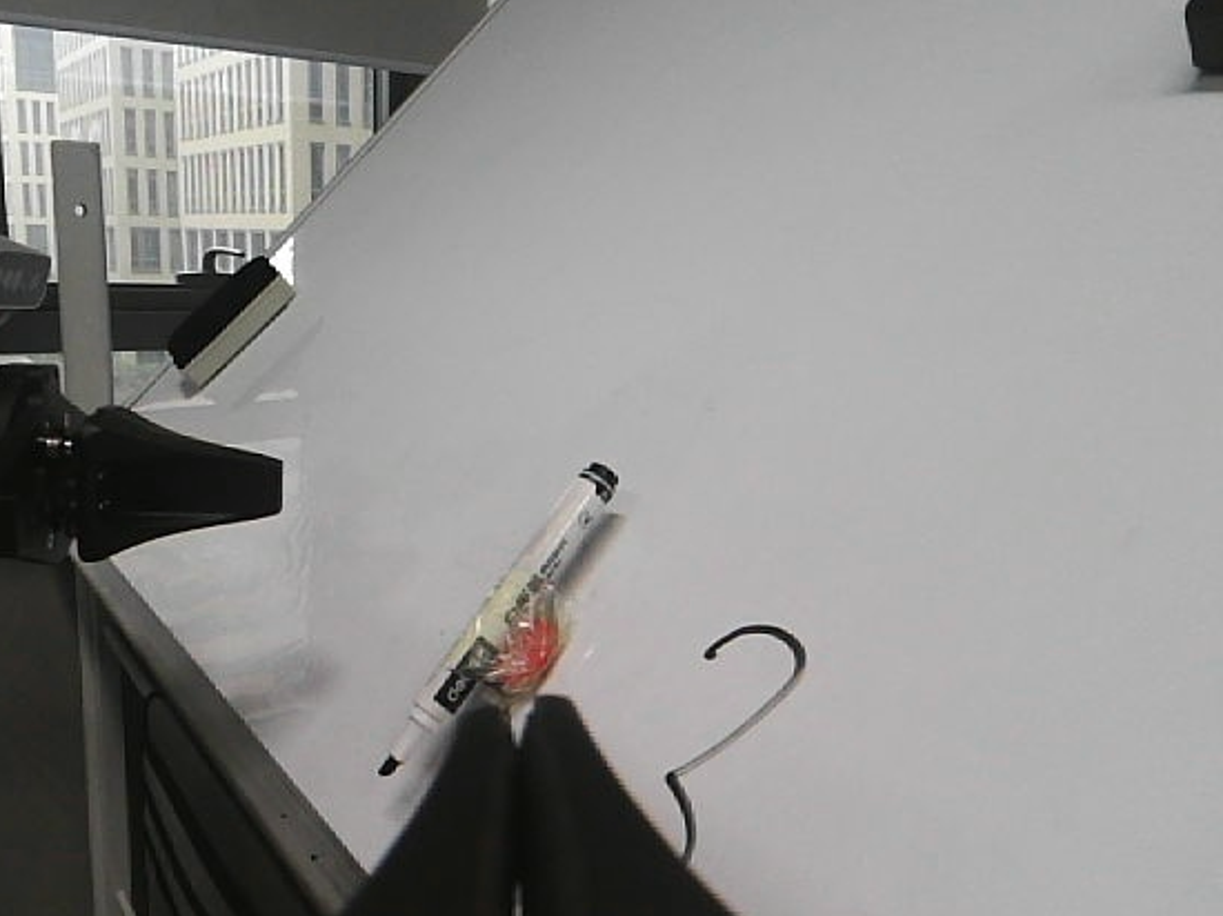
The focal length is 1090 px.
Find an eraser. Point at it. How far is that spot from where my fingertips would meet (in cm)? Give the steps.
Where the fingertips would meet: pixel (526, 783), depth: about 11.7 cm
Eraser: pixel (234, 323), depth: about 85.9 cm
Ahead = object depth - fingertip depth = 85.9 - 11.7 = 74.2 cm
Right of the fingertips: about -22.6 cm
Down from the fingertips: about -16.2 cm
Distance = sqrt(ahead^2 + right^2 + down^2) = sqrt(74.2^2 + (-22.6)^2 + (-16.2)^2) = 79.2 cm
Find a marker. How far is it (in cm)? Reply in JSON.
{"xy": [501, 623], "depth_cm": 39.2}
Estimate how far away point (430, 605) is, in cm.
46.8
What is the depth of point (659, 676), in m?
0.355
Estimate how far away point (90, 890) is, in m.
1.038
